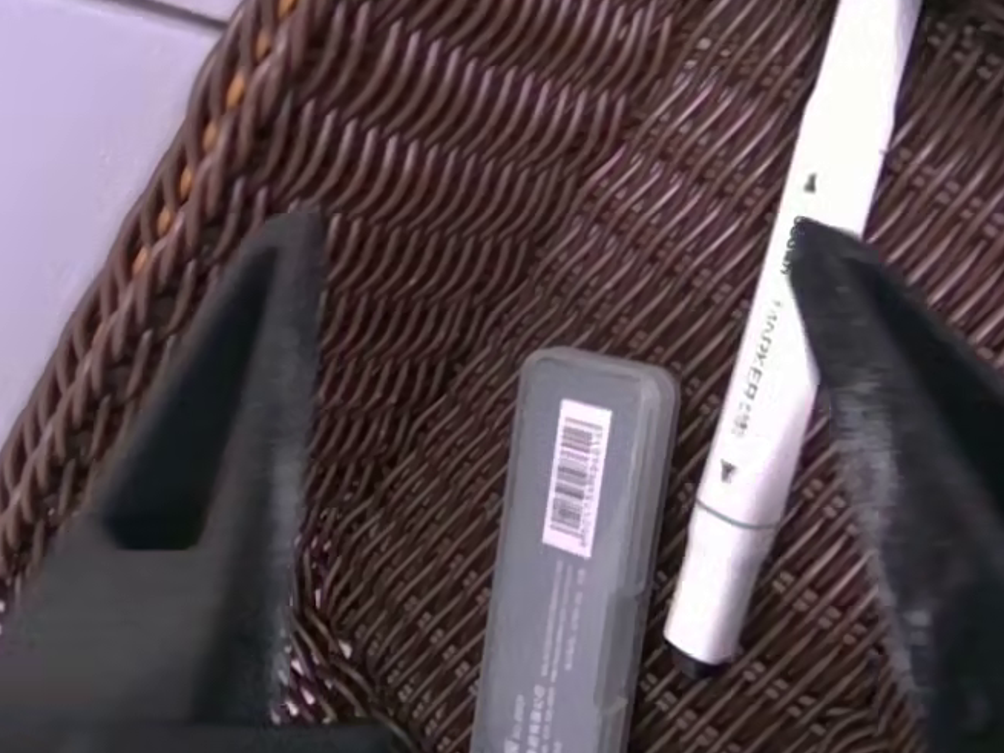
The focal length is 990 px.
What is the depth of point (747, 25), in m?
0.226
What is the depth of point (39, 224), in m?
0.192
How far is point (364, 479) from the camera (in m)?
0.279
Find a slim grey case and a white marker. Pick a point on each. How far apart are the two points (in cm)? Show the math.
Slim grey case: at (598, 402), depth ~ 21.9 cm
White marker: at (849, 111), depth ~ 19.7 cm
Offset across the image ~ 7.7 cm
Depth offset = 21.9 - 19.7 = 2.2 cm
Total distance = sqrt(offset across the image**2 + depth offset**2) = sqrt(7.7**2 + 2.2**2) = 8.0 cm
